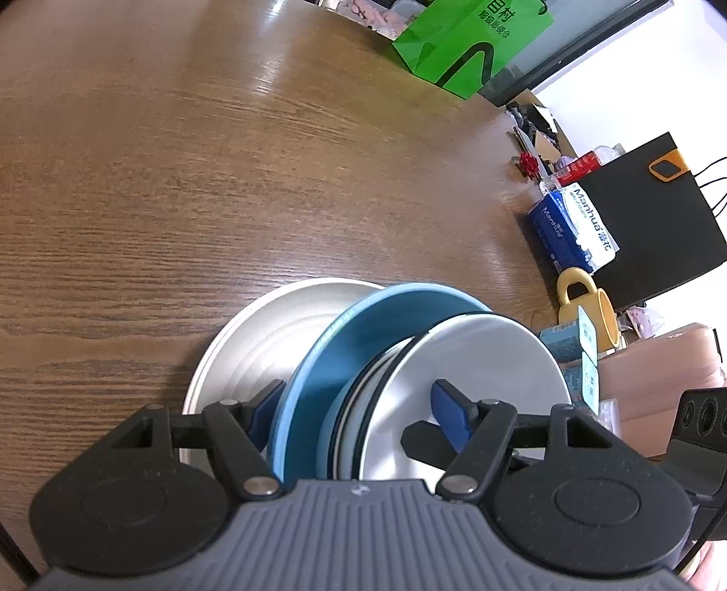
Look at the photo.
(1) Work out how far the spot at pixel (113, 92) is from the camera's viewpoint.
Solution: 18.0 centimeters.
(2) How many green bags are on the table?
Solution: There is one green bag.
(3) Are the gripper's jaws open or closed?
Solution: The jaws are open, with a gap between them.
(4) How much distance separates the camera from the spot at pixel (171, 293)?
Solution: 17.7 centimeters, roughly.
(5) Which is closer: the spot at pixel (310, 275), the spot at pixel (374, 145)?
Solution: That's the spot at pixel (310, 275).
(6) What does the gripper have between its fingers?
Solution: It has a stack of dishes between its fingers, including a blue one and a white one with a dark rim.
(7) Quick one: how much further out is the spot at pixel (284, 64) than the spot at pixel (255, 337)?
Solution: Depth difference is 13.8 centimeters.
